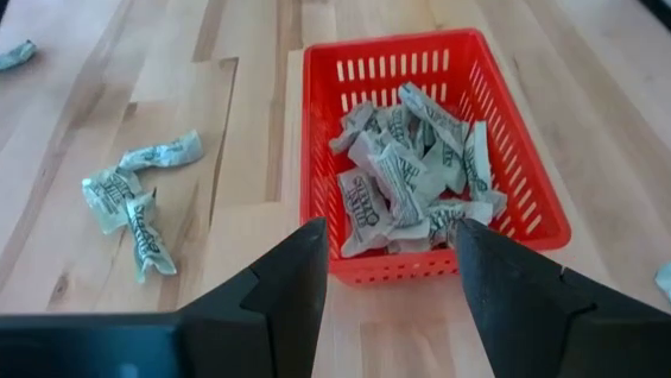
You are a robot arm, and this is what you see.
Check whether the pale sachet at (173, 153) lies right of the TCP. Answer yes or no. no
Ignoring left-right and up-down, how far ahead of the fingers along the tool axis is the pale sachet at (173, 153), in centimeters? 15.4 cm
